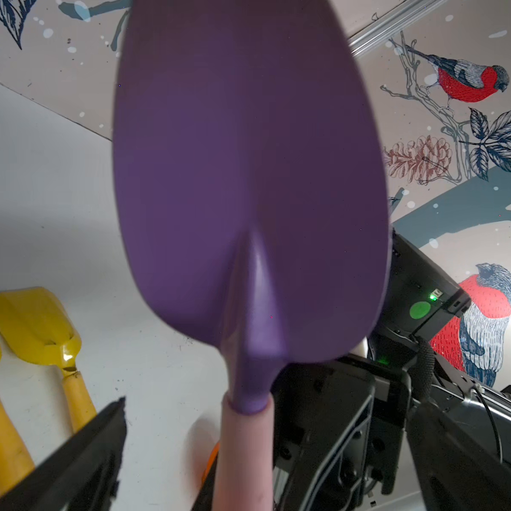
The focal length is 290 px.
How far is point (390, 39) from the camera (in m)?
0.719
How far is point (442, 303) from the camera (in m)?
0.186
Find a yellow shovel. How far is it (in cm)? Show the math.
Location: (27, 314)
Opposite edges: (10, 290), (93, 404)
Apparent span = √((93 − 10)² + (404 − 290)²) = 141 px
Real span ≈ 13.8 cm
Depth = focal length × real span / apparent span = 290 × 13.8 / 141 = 28.4 cm
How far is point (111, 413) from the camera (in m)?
0.086
